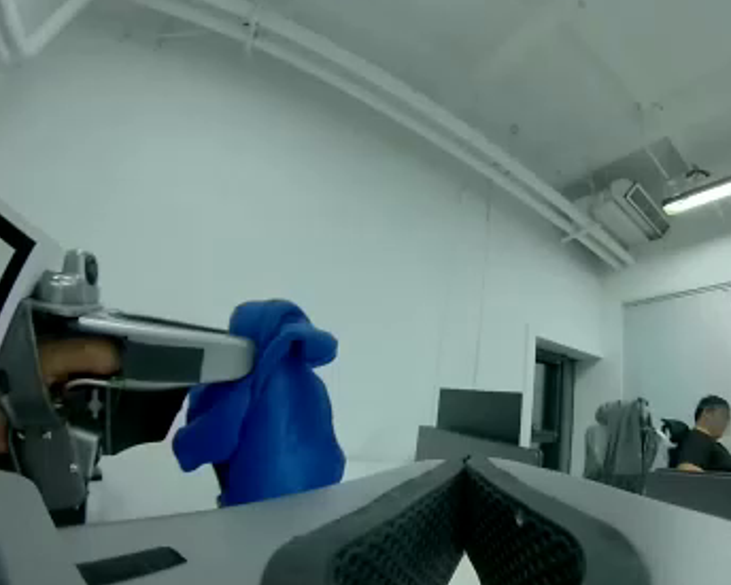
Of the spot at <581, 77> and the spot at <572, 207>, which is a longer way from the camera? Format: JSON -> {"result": "spot at <572, 207>"}
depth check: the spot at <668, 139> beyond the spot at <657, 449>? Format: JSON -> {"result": true}
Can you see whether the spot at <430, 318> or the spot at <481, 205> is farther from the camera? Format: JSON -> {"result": "spot at <481, 205>"}
